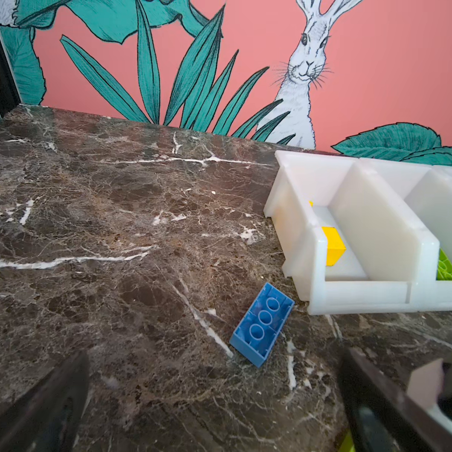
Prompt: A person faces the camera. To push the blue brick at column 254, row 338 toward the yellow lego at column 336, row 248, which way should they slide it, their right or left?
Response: left

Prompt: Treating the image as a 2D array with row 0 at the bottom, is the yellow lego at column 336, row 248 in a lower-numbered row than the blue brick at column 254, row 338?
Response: no

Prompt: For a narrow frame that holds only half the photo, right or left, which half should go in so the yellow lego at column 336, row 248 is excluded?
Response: left

